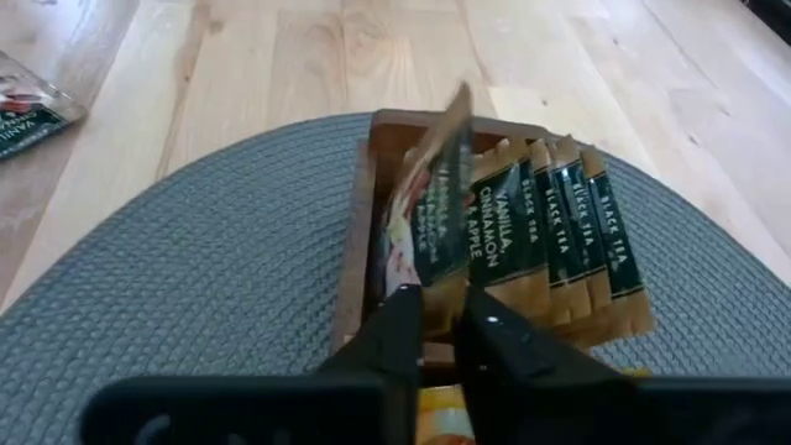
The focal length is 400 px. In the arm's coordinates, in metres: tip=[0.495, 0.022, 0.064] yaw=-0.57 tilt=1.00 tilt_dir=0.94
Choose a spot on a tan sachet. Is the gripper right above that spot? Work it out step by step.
Tan sachet: at (430, 211)
Where the gripper would land: (436, 295)
Gap right in the image ≈ -0.004 m
Gap up in the image ≈ 0.014 m
Image right, in the arm's axes = (cos(yaw), sin(yaw)) = (cos(-0.57), sin(-0.57)) = (0.842, -0.540)
Image up, in the arm's axes = (-sin(yaw), cos(yaw)) = (0.540, 0.842)
Move = gap right × image right + gap up × image up = -0.004 × (0.842, -0.540) + 0.014 × (0.540, 0.842) = (0.004, 0.014) m
Goal = tip + move = (0.495, 0.022) + (0.004, 0.014) = (0.499, 0.036) m
Length of the move = √(0.004² + 0.014²) = 0.015 m
Lined up (within 0.02 m)? 0.015 < 0.02, so yes
